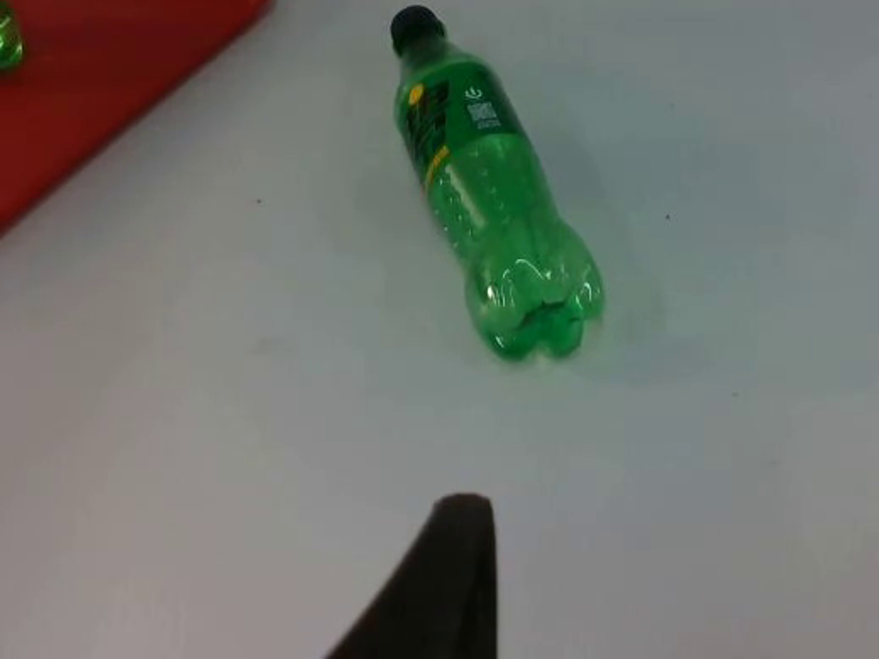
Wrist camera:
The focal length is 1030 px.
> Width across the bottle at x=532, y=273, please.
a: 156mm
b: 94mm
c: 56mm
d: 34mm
c
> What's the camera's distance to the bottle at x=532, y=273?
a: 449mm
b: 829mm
a
